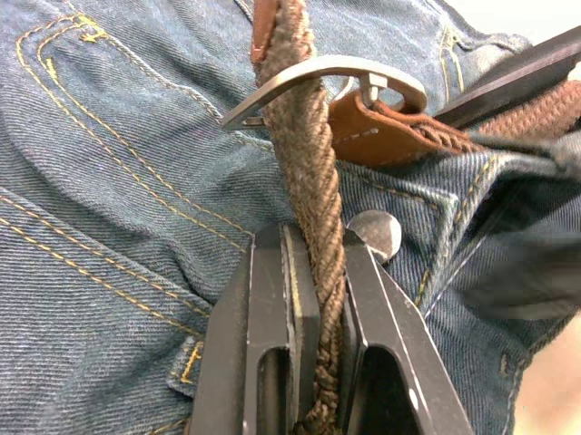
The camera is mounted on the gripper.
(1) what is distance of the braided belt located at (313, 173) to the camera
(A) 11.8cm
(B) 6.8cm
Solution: (B)
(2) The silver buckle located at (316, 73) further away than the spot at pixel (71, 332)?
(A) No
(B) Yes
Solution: (A)
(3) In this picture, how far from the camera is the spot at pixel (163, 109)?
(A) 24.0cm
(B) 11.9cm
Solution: (B)
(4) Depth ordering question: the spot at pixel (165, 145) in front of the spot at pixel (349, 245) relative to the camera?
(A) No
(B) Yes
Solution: (A)
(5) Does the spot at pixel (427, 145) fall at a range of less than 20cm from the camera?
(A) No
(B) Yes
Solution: (B)
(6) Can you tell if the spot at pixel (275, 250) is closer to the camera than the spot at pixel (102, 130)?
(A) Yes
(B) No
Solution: (A)
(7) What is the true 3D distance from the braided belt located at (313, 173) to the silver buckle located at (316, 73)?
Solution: 1.8cm.
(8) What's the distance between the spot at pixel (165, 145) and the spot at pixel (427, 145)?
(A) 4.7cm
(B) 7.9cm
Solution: (B)
